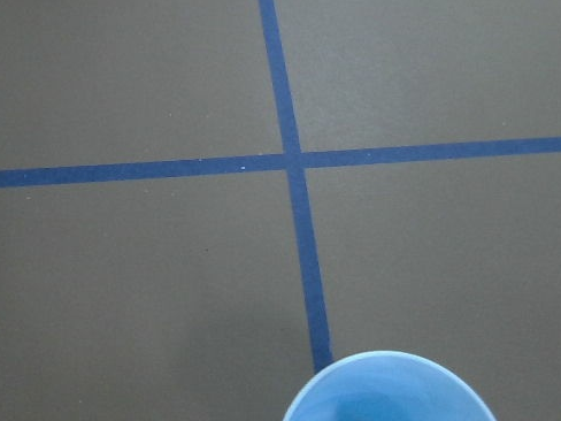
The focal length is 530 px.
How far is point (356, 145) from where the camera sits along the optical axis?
0.306 meters

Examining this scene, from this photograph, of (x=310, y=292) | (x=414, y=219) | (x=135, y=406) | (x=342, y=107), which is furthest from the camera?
(x=342, y=107)

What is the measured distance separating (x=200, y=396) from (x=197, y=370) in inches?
0.45

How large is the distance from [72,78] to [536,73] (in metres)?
0.284

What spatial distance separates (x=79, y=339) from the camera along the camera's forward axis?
0.249 metres

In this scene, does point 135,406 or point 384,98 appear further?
point 384,98

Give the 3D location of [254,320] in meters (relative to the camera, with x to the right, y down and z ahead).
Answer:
(-0.013, 0.054, 0.262)

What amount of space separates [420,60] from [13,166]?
0.246 meters

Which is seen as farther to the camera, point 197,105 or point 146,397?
point 197,105

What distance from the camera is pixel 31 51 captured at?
0.304 metres

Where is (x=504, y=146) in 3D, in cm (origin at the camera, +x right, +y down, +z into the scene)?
(13.1, -3.8, 31.8)

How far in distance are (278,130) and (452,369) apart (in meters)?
0.155

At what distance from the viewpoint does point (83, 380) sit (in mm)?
243

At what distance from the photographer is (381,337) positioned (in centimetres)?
26.7

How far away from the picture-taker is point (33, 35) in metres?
0.309

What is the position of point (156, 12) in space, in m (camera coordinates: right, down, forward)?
(-0.076, -0.123, 0.325)

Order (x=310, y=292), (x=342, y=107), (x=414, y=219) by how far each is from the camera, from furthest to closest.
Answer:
1. (x=342, y=107)
2. (x=414, y=219)
3. (x=310, y=292)

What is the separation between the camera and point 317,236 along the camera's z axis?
28.3 cm

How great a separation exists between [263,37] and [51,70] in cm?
12.7

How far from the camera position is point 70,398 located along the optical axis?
0.239 m

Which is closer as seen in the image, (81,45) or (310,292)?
(310,292)

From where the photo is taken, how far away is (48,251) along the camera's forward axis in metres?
0.262

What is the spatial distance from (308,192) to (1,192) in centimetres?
16.1
